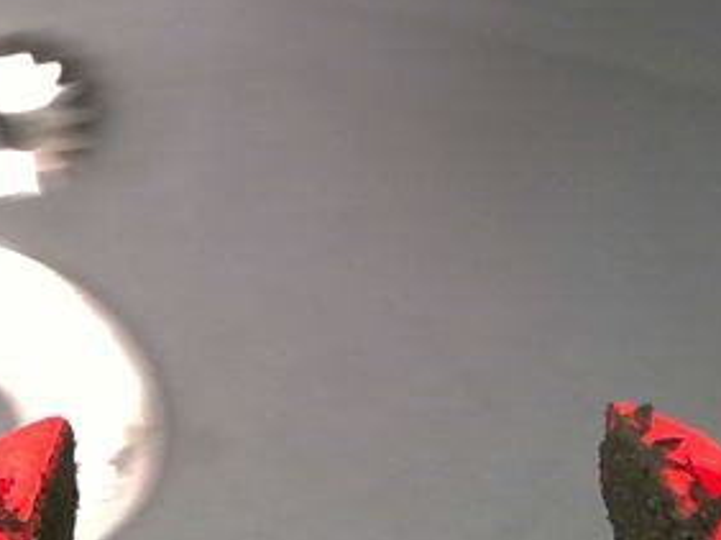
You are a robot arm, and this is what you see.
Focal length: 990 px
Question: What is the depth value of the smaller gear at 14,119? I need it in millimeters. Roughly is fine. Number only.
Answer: 280

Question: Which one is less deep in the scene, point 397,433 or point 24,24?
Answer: point 24,24

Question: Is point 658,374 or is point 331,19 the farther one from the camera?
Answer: point 658,374

